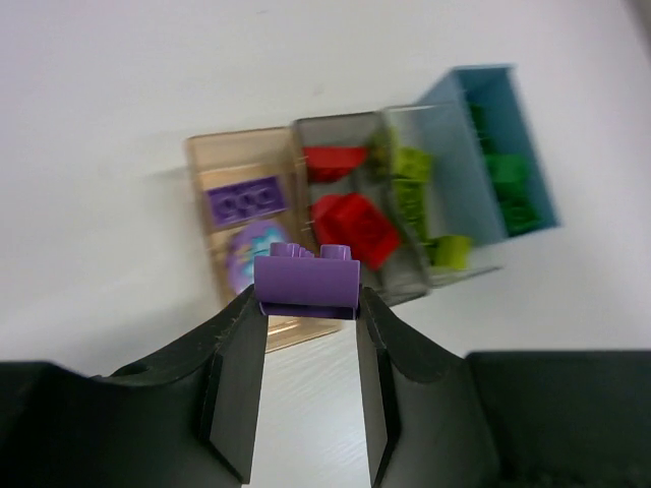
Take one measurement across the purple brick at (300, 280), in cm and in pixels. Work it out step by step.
Physical size: about 3.3 cm
Opposite edges: (254, 279), (360, 283)
Size in the image = sqrt((360 - 254)^2 + (283 - 279)^2) = 106 px
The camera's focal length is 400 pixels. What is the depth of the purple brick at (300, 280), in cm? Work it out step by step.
Depth = focal length * physical size / size in the image = 400 * 3.3 / 106 = 12.5 cm
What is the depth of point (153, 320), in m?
0.31
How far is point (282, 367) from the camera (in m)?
0.34
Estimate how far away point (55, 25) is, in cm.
32.3
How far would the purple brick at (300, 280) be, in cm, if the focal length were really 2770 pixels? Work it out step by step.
Depth = focal length * physical size / size in the image = 2770 * 3.3 / 106 = 86.2 cm
